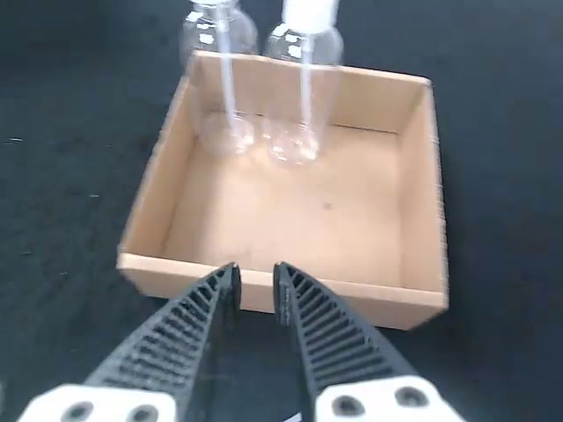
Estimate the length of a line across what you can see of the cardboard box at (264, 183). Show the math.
True size ≈ 16.2 cm
Edges: (146, 169), (441, 206)
Size in the image = √((441 - 146)² + (206 - 169)²) = 297 px
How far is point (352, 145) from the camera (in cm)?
29.7
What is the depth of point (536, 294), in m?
0.247
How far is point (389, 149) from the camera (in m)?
0.298
